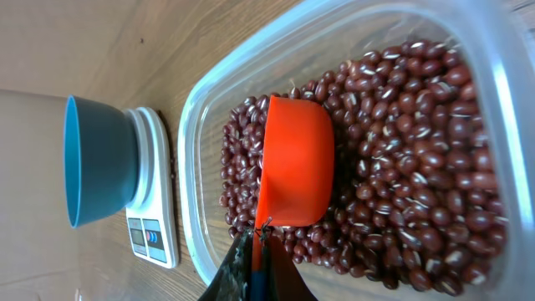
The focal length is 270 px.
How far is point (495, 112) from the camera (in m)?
0.080
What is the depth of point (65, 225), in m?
0.968
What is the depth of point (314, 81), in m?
0.133
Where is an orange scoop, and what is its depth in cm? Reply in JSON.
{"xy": [298, 170], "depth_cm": 10.7}
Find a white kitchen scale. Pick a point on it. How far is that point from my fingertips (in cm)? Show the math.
Where the fingertips would meet: at (264, 248), depth ≈ 9.5 cm
White kitchen scale: at (149, 208), depth ≈ 35.8 cm
Forward = object depth - fingertip depth = 35.8 - 9.5 = 26.3 cm
Right of the fingertips ≈ -15.3 cm
Down from the fingertips ≈ 4.4 cm
Distance = sqrt(forward^2 + right^2 + down^2) = sqrt(26.3^2 + (-15.3)^2 + 4.4^2) = 30.7 cm
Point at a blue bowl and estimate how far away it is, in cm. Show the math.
Location: (99, 134)
Edges: (100, 103), (100, 218)
Size in pixels = 218 - 103 = 115 px
Physical size ≈ 14.0 cm
Depth = focal length * physical size / size in pixels = 270 * 14.0 / 115 = 32.9 cm
